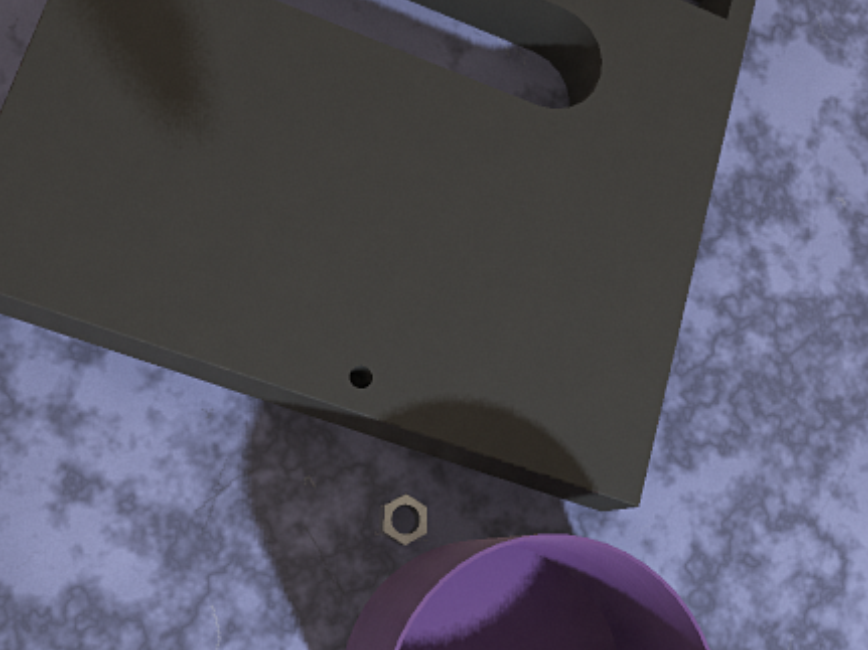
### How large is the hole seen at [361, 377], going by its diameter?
0.6 cm

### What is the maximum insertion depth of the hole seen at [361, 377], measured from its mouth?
1.3 cm

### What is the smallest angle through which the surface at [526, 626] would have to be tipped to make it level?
0°

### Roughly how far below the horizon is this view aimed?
69°

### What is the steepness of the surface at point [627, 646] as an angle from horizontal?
89°

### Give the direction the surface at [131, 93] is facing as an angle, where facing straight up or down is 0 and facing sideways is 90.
0°

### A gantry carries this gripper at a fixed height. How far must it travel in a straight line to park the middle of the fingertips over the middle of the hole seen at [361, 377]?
8.7 cm

